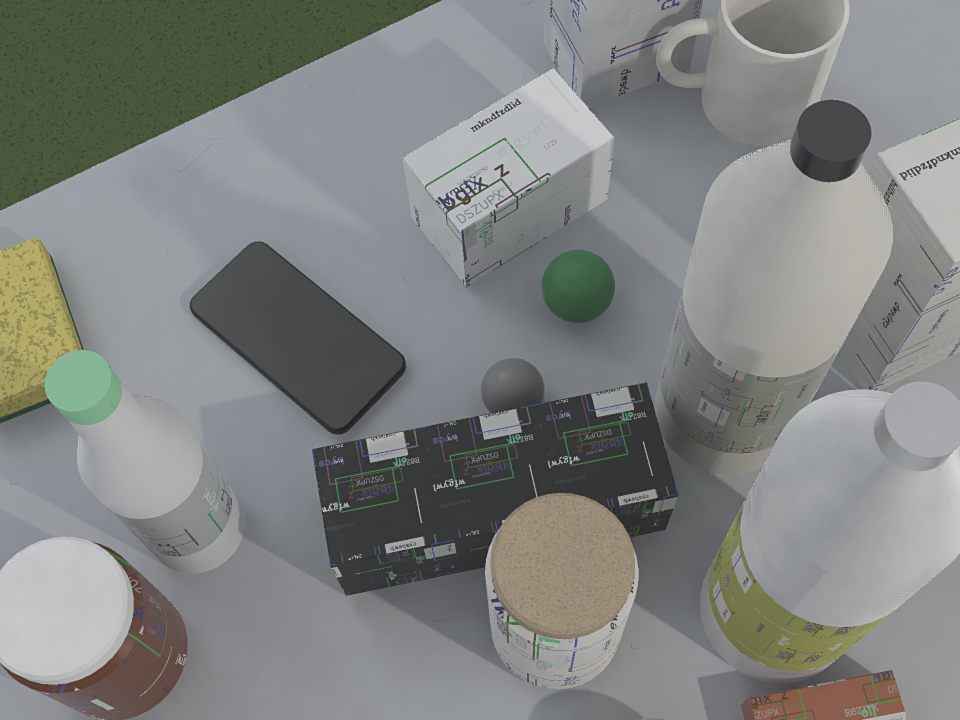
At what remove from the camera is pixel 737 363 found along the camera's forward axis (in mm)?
649

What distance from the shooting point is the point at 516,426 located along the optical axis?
29.00 inches

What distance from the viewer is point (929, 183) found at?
2.184 ft

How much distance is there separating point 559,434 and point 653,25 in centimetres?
29.5

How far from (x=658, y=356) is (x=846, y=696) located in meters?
0.24

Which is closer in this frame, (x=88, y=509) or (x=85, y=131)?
(x=88, y=509)

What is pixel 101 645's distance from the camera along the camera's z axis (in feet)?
2.10

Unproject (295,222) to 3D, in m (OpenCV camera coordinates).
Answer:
(-0.125, -0.093, 0.876)

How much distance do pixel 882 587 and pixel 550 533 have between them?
166 mm

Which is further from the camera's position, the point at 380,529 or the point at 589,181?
the point at 589,181

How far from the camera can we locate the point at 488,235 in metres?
0.81

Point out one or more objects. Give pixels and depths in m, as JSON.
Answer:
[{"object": "ball", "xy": [578, 286], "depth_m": 0.800}, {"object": "box", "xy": [509, 176], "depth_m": 0.796}]

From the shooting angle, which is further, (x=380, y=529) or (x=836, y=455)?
(x=380, y=529)

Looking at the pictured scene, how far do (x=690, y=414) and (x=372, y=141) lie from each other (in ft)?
1.03

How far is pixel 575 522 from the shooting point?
25.00 inches

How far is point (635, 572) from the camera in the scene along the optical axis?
2.109 feet

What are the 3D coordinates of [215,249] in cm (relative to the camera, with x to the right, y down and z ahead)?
(-17.8, -7.4, 86.9)

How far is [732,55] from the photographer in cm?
82.2
